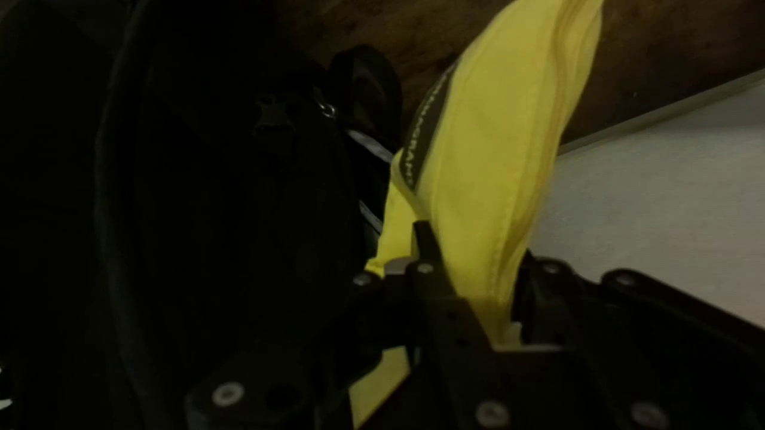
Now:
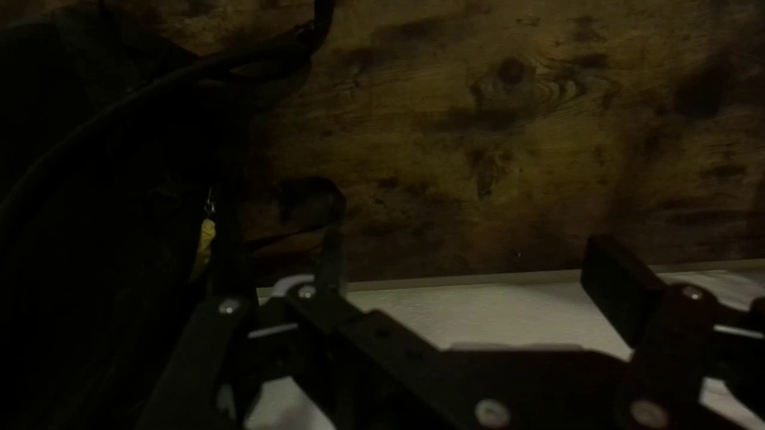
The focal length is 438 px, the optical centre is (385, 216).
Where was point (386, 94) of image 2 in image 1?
out of view
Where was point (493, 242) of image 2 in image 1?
[598, 89]
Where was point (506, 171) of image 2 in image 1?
out of view
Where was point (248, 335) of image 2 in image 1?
on the gripper
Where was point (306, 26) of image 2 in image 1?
out of view
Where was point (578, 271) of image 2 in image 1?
[717, 88]
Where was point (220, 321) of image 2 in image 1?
on the gripper
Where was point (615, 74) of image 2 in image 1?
out of view
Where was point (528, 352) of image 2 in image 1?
on the gripper
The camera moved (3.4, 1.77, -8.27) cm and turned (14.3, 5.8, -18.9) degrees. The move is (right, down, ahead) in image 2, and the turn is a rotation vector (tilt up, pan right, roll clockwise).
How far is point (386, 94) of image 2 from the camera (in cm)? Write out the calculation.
Same point in image 1: out of view, so can't triangulate
Depth ≈ 45.5 cm
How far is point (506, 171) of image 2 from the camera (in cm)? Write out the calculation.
Same point in image 1: out of view, so can't triangulate
Depth ≈ 46.8 cm
